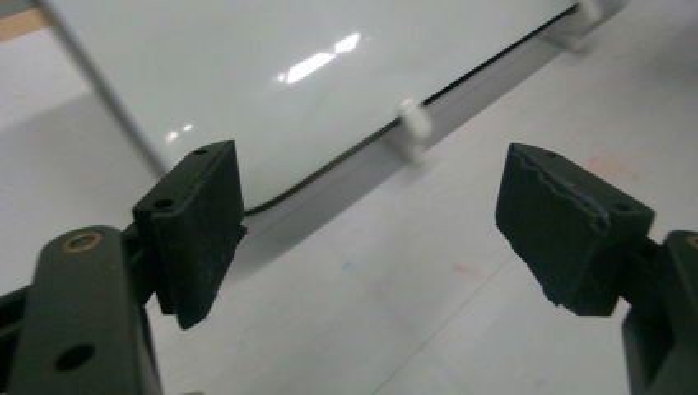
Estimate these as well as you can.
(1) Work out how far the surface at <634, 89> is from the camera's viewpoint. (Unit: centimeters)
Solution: 24.6 centimeters.
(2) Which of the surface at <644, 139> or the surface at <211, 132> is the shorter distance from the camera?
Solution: The surface at <211, 132> is closest.
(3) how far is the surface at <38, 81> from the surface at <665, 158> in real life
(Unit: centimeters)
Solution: It comes to 42.6 centimeters.
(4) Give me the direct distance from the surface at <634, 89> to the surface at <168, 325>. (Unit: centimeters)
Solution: Around 32.1 centimeters, point to point.
